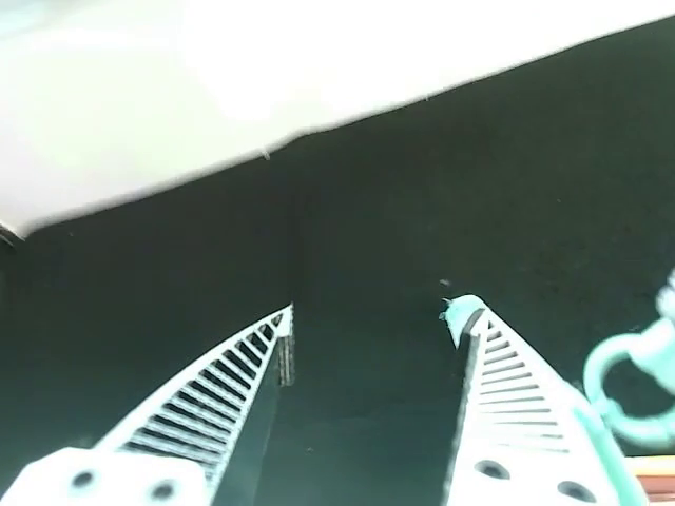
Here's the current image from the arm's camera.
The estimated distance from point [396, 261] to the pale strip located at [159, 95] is 0.290 m.
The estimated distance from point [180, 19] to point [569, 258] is 0.378 m.
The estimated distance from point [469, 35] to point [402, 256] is 0.230 m.
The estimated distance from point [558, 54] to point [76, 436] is 0.599 m.
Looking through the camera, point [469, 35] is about 0.464 m away.
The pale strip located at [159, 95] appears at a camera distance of 0.480 m.
